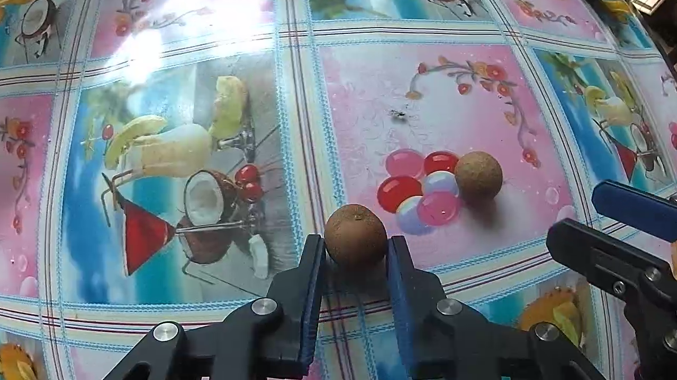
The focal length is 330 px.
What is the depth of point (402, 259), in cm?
10.4
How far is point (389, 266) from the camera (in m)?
0.111
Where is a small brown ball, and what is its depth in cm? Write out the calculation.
Position in the image: (356, 238)
Endpoints: (355, 204), (355, 267)
Span in the image = 267 - 204 = 63 px
Real span ≈ 2.4 cm
Distance = focal length * real span / span in the image = 330 * 2.4 / 63 = 12.6 cm
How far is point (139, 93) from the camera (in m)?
0.147
